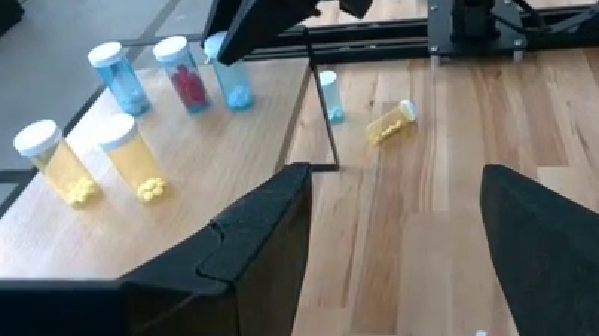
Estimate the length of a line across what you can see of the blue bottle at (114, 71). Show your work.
True size ~ 6.4 cm
Endpoints: (101, 45), (137, 115)
Size in pixels = sqrt((137 - 101)**2 + (115 - 45)**2) = 79 px
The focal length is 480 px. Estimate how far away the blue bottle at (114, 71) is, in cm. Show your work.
Distance = focal length * true size / size in pixels = 480 * 6.4 / 79 = 38.9 cm
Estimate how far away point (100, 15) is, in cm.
291.4
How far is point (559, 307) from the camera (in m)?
0.075
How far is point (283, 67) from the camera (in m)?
0.430
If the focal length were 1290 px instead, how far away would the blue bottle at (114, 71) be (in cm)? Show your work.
Distance = focal length * true size / size in pixels = 1290 * 6.4 / 79 = 104.5 cm
